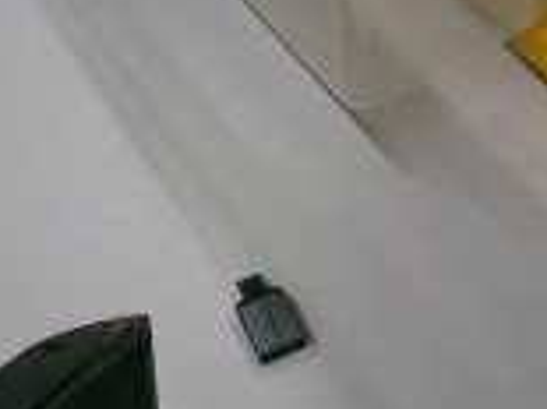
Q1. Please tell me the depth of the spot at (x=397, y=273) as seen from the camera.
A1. 8.9 in

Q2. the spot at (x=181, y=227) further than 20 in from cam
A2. No

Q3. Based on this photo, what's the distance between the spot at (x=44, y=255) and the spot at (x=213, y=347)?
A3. 2.5 in

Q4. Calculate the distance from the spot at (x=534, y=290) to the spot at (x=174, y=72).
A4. 6.0 in

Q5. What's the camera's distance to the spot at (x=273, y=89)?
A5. 11.1 in

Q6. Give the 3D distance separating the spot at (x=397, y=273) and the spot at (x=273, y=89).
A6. 3.5 in

